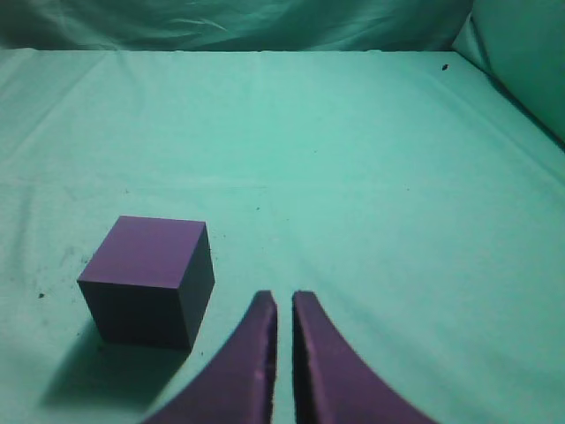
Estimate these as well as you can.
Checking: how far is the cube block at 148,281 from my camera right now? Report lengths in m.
About 0.223 m
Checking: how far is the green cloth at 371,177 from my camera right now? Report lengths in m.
About 0.388 m
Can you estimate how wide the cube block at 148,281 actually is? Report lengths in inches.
About 3.1 in
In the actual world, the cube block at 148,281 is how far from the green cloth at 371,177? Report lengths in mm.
About 229 mm
